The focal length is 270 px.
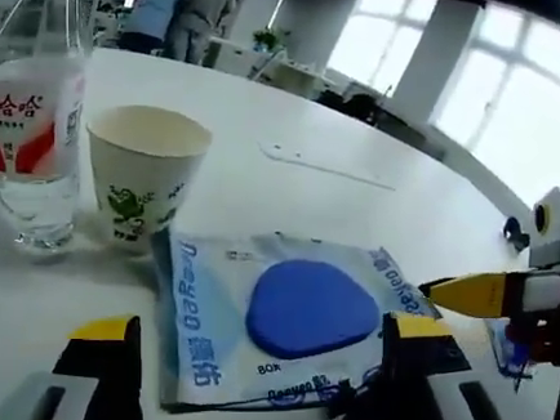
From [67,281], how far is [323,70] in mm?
4078

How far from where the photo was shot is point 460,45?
2083 mm

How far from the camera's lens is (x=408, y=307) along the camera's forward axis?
21.3 cm

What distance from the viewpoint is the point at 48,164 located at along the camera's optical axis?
3.66 inches

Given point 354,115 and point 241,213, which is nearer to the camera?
point 241,213

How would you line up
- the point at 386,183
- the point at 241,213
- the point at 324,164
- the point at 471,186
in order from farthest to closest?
the point at 471,186 → the point at 386,183 → the point at 324,164 → the point at 241,213

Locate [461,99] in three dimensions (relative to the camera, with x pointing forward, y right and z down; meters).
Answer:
(2.216, 1.917, -1.110)

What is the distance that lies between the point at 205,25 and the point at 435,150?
97.96 inches

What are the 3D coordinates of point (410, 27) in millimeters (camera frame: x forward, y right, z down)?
(2690, 1787, -2341)

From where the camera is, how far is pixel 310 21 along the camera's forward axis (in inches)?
179.29

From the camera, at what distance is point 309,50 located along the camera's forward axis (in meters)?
4.578

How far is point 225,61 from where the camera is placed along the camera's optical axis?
2622 mm

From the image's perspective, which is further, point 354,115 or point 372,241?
point 354,115

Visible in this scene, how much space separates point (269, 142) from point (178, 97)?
0.641 ft

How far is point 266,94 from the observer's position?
0.754 meters

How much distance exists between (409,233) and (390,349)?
341 millimetres

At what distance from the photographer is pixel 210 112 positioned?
1.439 ft
